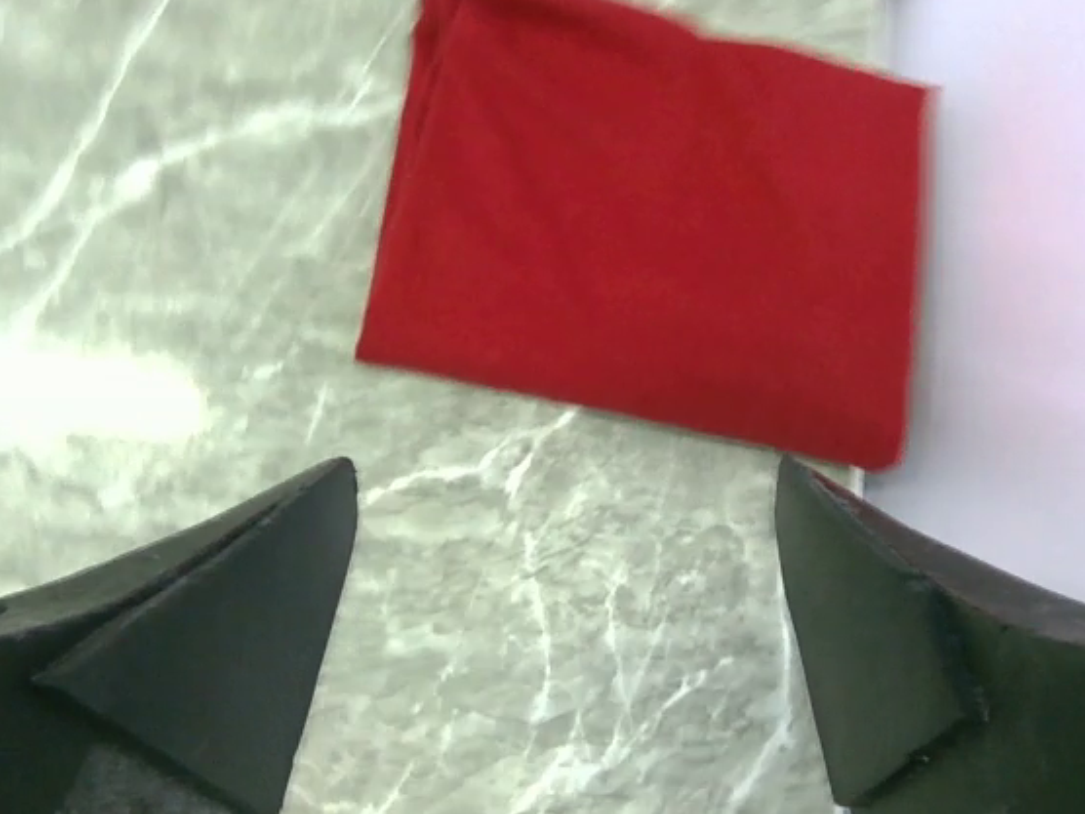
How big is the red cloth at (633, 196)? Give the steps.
Real size: about 26.6 cm
Endpoints: (399, 147), (915, 256)
Apparent size = sqrt((915 - 399)^2 + (256 - 147)^2) = 527 px
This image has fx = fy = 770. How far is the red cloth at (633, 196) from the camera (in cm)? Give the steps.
Distance = focal length * real size / apparent size = 770 * 26.6 / 527 = 38.9 cm
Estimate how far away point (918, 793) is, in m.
0.083
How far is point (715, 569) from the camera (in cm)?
38.1
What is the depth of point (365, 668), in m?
0.333
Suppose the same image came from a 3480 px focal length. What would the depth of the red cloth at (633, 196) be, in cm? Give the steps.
Distance = focal length * real size / apparent size = 3480 * 26.6 / 527 = 175.7 cm
